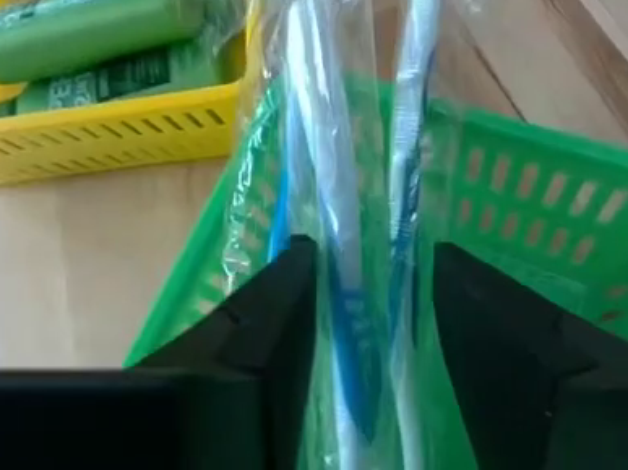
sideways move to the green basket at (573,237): Right by 6 cm.
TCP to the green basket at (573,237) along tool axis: 4 cm.
